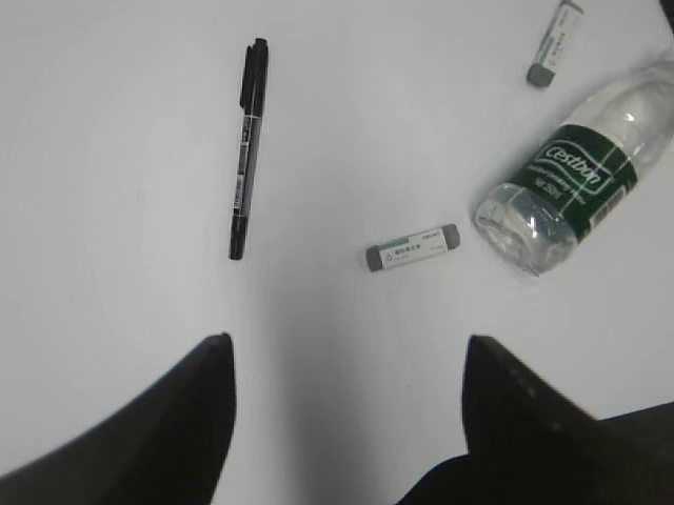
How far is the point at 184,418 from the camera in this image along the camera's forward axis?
3.45 inches

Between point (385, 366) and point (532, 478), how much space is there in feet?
0.829

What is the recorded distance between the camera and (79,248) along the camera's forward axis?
322mm

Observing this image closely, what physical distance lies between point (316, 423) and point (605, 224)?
22.5 centimetres

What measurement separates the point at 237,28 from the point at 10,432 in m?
0.287

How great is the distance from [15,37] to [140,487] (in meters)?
0.339

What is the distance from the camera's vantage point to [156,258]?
32.5 cm

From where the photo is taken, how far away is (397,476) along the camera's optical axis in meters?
0.333

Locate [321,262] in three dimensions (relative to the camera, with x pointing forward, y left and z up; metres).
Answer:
(0.328, 0.013, -0.017)

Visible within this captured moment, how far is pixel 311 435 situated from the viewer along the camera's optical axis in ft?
1.088

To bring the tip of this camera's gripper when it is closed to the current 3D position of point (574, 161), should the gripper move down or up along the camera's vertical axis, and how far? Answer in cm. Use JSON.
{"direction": "up", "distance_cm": 7.3}

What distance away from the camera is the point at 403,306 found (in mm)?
331

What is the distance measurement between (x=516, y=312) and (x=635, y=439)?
0.388ft

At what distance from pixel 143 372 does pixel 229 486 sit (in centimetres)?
8.9

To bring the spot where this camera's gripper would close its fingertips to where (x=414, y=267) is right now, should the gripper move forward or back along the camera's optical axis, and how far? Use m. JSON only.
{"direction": "forward", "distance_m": 0.211}

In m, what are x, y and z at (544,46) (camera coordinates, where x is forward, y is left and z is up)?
(0.329, -0.128, 0.119)

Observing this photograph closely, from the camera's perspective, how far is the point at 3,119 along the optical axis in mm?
318

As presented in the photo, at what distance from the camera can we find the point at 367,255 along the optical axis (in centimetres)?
32.6

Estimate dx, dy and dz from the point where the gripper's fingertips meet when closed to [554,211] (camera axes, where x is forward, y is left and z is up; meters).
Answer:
(0.158, -0.112, 0.045)

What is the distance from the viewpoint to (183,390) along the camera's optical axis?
3.57 inches

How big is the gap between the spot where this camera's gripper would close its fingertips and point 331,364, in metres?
0.216

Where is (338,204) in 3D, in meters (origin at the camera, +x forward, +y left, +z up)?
(0.328, 0.002, 0.020)
